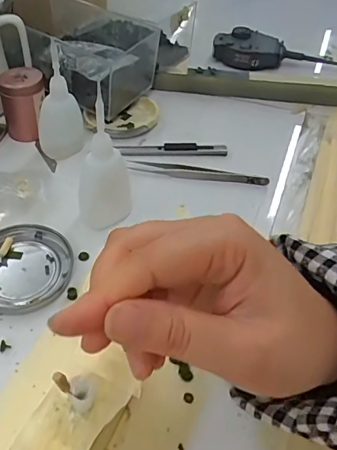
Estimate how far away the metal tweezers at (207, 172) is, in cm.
41.6
